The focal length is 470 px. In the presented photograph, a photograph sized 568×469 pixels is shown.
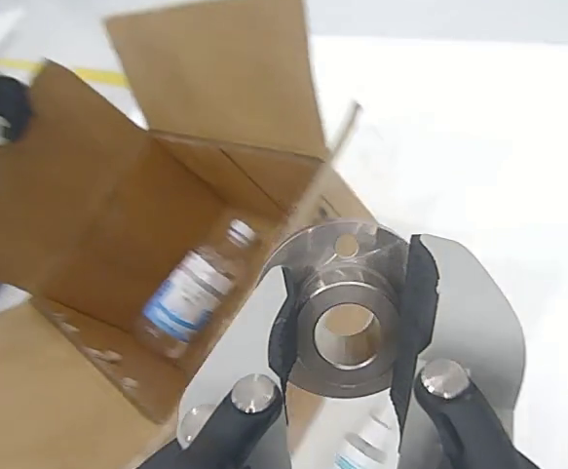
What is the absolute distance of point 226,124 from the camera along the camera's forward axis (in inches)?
18.38

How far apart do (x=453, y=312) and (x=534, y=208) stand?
1.266 ft

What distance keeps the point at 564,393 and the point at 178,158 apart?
494 mm

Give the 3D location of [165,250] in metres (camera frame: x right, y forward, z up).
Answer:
(-0.157, 0.636, -0.023)

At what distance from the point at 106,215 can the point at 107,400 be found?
0.265 meters

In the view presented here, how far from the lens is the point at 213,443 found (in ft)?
0.256

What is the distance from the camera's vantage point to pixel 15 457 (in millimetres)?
342

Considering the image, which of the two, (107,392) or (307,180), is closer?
(107,392)

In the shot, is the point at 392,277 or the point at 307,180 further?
the point at 307,180

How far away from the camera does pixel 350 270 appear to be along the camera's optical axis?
120 millimetres

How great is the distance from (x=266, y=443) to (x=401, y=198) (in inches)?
18.47

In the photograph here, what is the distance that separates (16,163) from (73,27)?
157.70 inches

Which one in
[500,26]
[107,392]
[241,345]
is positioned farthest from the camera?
[500,26]

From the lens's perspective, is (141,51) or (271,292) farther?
(141,51)

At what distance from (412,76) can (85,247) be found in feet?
1.497

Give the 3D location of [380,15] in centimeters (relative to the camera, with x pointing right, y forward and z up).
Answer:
(35.1, 179.7, 82.4)

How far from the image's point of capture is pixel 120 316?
0.616 meters

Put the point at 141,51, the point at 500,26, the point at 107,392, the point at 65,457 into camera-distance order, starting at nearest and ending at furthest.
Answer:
the point at 65,457 < the point at 107,392 < the point at 141,51 < the point at 500,26

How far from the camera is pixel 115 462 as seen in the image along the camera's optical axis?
318 mm

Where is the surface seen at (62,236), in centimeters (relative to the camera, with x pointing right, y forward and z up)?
(-24.6, 55.6, -0.5)

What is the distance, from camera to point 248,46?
0.386 m

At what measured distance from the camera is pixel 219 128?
0.482 metres

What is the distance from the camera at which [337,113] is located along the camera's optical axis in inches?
26.41
